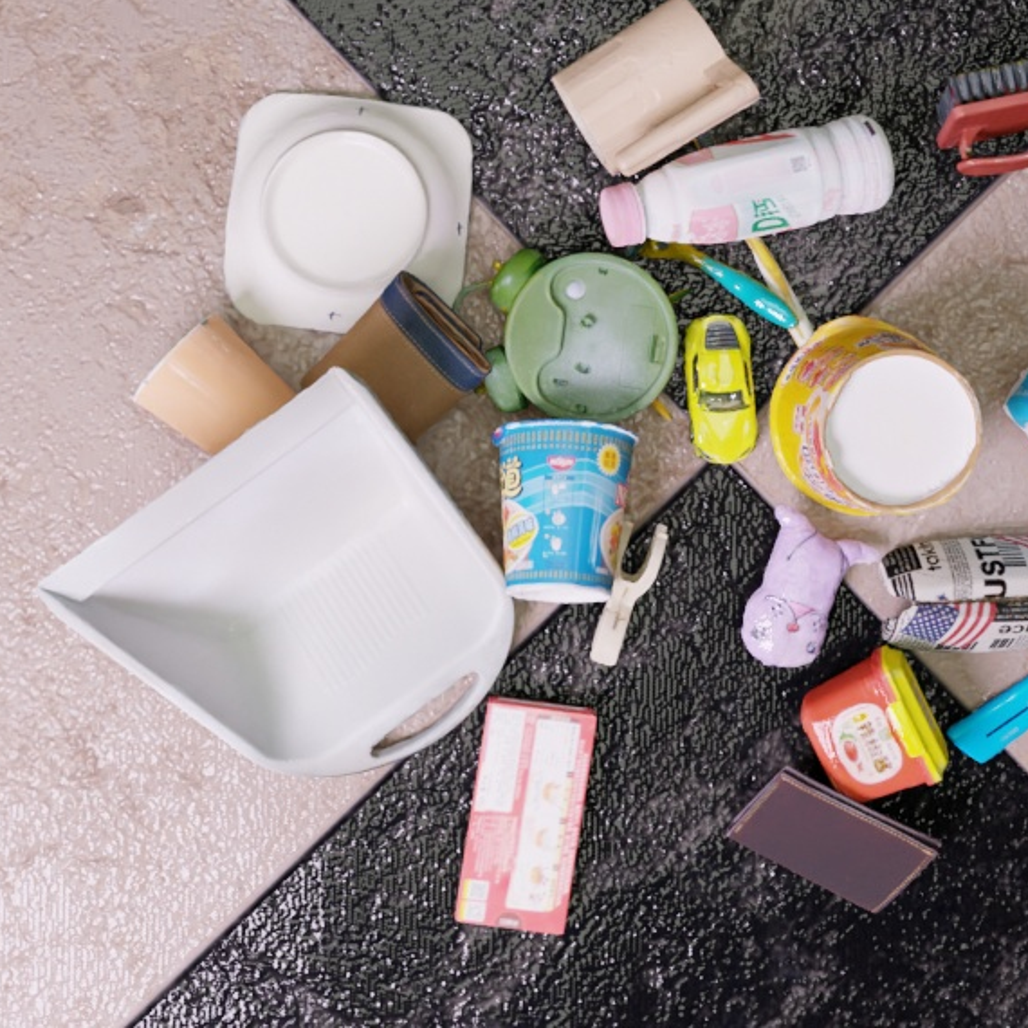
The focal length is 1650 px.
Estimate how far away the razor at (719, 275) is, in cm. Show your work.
Opposite edges: (645, 242), (797, 321)
True size across the view ≈ 11.9 cm
Size in the image = √((797 - 645)² + (321 - 242)²) = 171 px
Distance = focal length · true size / size in the image = 1650 · 11.9 / 171 = 114.8 cm
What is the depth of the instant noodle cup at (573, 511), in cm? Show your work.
Opposite edges: (564, 419), (564, 604)
True size across the view ≈ 12.2 cm
Size in the image = 604 - 419 = 185 px
Distance = focal length · true size / size in the image = 1650 · 12.2 / 185 = 108.8 cm
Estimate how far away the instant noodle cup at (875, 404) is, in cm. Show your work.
Opposite edges: (768, 415), (980, 415)
True size across the view ≈ 14.4 cm
Size in the image = 980 - 768 = 212 px
Distance = focal length · true size / size in the image = 1650 · 14.4 / 212 = 112.1 cm
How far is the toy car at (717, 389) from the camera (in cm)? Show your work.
Opposite edges: (711, 314), (726, 465)
True size across the view ≈ 10.5 cm
Size in the image = √((726 - 711)² + (465 - 314)²) = 152 px
Distance = focal length · true size / size in the image = 1650 · 10.5 / 152 = 114.0 cm
